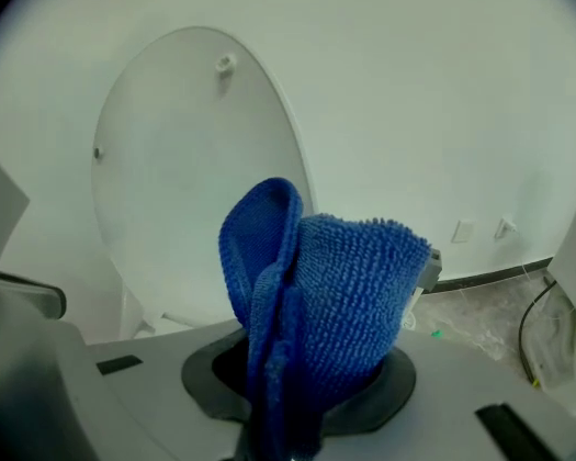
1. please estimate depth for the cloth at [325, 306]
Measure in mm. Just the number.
50
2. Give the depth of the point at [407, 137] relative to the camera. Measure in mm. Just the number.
328
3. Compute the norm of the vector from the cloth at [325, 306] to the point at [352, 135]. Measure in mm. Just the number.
434
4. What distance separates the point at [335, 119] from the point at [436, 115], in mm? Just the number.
268
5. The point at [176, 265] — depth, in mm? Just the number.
243
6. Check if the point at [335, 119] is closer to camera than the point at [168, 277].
no
